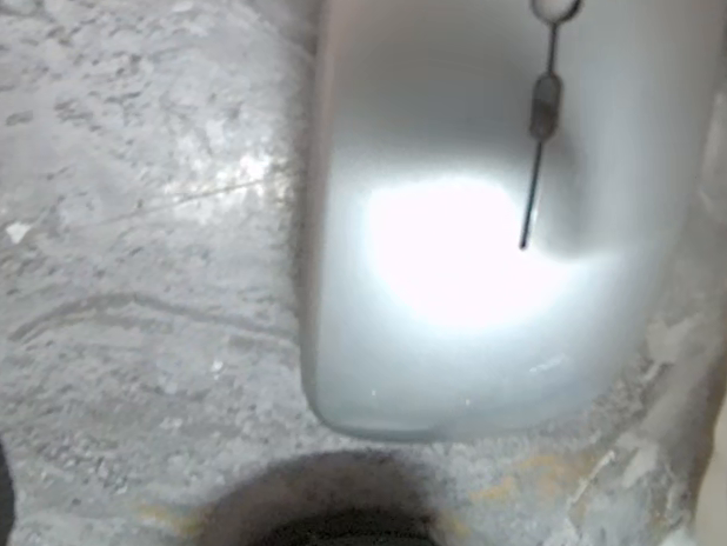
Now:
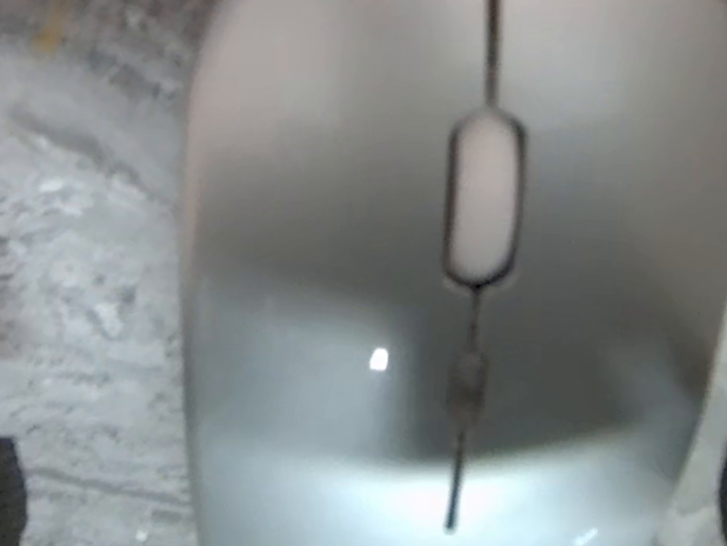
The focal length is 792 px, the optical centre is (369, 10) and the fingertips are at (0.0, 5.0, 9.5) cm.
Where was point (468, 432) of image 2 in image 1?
[544, 147]
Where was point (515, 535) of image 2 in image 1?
[569, 257]
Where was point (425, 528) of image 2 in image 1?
[502, 249]
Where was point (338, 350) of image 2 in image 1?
[442, 87]
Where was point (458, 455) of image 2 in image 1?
[525, 173]
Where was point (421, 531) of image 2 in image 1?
[498, 252]
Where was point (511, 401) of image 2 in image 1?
[575, 123]
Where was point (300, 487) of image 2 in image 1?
[403, 209]
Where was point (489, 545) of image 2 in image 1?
[548, 269]
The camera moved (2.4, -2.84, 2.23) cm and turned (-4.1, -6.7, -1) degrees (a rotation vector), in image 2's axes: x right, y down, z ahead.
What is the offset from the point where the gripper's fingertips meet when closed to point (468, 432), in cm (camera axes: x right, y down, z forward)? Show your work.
In image 1: (544, 147)
Lens distortion: small
With the camera's turn undone = (544, 147) rotated by (4.1, 6.7, 1) degrees = (640, 97)
Shift in y = 97 − 432 = -335 px
Pixels from centre = 97 − 10 = 87 px
Depth = (focal length × move down − pixels from centre × move ahead) / shift = (792 × (-2.84) − 87 × 2.23) / (-335) = (-2249.28 − 194.01) / (-335) = -2443.29 / (-335) = 7.3 cm
Right of the camera ≈ 0.9 cm
Down from the camera ≈ 3.6 cm
From the fingertips = (right, down, depth) − fingertips = (0.9, 3.6, 7.3) − (0.0, 5.0, 9.5) = (0.9, -1.4, -2.2) cm
Would closing now pinch that exact spot? no
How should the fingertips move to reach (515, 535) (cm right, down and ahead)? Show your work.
In image 1: (569, 257)
Lens distortion: small
With the camera's turn undone = (569, 257) rotated by (4.1, 6.7, 1) degrees = (662, 208)
Shift in y = 208 − 535 = -327 px
Pixels from centre = 208 − 10 = 198 px
Depth = (focal length × move down − pixels from centre × move ahead) / shift = (792 × (-2.84) − 198 × 2.23) / (-327) = (-2249.28 − 441.54) / (-327) = -2690.82 / (-327) = 8.2 cm
Right of the camera ≈ 1.5 cm
Down from the camera ≈ 5.1 cm
From the fingertips = (right, down, depth) − fingertips = (1.5, 5.1, 8.2) − (0.0, 5.0, 9.5) = (1.5, 0.1, -1.3) cm
Would closing now pinch that exact spot? yes
